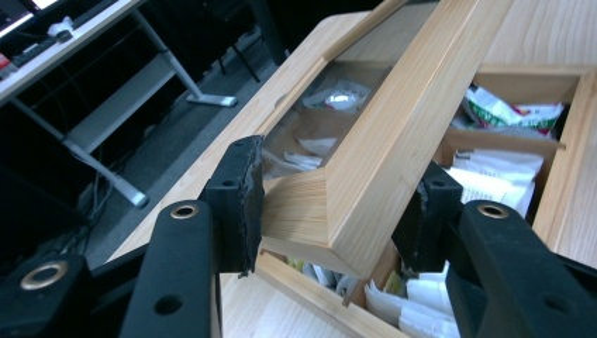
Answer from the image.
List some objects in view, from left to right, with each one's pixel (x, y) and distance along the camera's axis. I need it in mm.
1. white desk: [88, 135]; 1653 mm
2. clear plastic packet: [347, 96]; 318 mm
3. white paper packet: [434, 295]; 175 mm
4. clear plastic packet: [462, 121]; 225 mm
5. white paper packet: [476, 186]; 204 mm
6. clear plastic packet: [482, 106]; 215 mm
7. white paper packet: [523, 168]; 192 mm

